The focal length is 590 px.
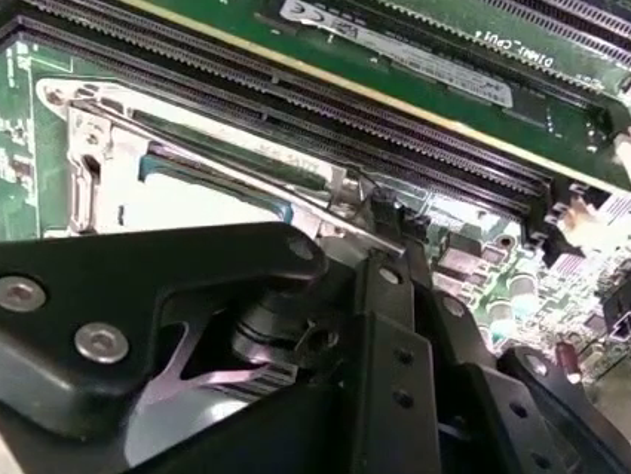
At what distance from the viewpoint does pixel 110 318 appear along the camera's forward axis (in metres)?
0.076

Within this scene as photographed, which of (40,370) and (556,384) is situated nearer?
(40,370)

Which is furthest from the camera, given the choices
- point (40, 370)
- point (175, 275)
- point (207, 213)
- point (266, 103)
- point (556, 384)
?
point (207, 213)

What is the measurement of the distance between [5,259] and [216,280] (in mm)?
29

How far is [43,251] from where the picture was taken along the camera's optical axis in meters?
0.081

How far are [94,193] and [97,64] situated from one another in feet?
0.134

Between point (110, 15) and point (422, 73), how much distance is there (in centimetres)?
7.3

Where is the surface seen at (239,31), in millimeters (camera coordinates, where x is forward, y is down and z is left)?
(104, -35, 13)

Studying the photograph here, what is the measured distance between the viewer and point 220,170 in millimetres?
158

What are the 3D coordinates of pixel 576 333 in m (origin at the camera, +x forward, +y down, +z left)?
(0.182, 0.031, -0.083)

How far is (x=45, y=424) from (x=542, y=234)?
0.380 ft

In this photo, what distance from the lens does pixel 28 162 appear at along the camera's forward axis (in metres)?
0.175

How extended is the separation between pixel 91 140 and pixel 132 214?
2.5 centimetres

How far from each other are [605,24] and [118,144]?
0.117 metres

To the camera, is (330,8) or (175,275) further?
(330,8)

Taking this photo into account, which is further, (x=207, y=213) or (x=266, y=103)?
(x=207, y=213)

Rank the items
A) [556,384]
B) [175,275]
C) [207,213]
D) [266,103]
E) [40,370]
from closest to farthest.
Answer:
1. [40,370]
2. [175,275]
3. [556,384]
4. [266,103]
5. [207,213]

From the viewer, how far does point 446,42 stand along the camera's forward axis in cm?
12.4

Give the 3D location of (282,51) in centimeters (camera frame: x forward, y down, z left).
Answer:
(10.4, -3.2, 0.6)

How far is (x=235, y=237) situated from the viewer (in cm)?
10.6

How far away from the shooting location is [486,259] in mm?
168

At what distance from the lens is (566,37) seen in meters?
0.123

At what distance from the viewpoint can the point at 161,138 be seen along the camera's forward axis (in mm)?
154
